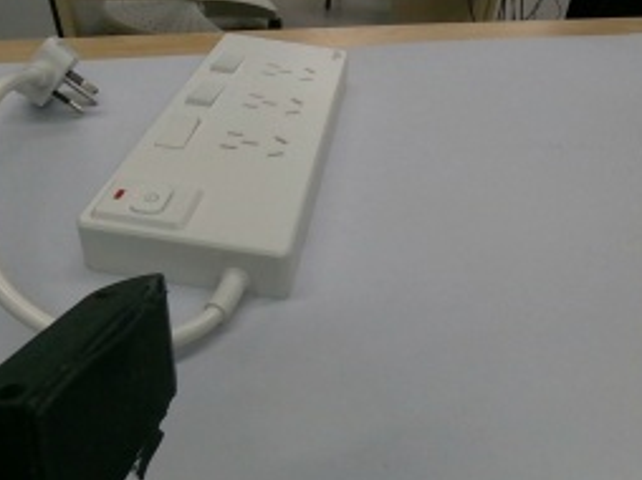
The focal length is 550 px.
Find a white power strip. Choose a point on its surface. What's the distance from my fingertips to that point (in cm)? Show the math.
Where the fingertips would meet: pixel (403, 299), depth ≈ 11.4 cm
White power strip: pixel (198, 210), depth ≈ 23.1 cm
Ahead = object depth − fingertip depth = 23.1 − 11.4 = 11.7 cm
Right of the fingertips ≈ -7.6 cm
Down from the fingertips ≈ -2.9 cm
Total distance = √(ahead² + right² + down²) = √(11.7² + (-7.6)² + (-2.9)²) = 14.2 cm
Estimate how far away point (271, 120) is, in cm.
29.2
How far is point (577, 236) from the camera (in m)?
0.289
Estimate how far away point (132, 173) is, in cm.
24.4
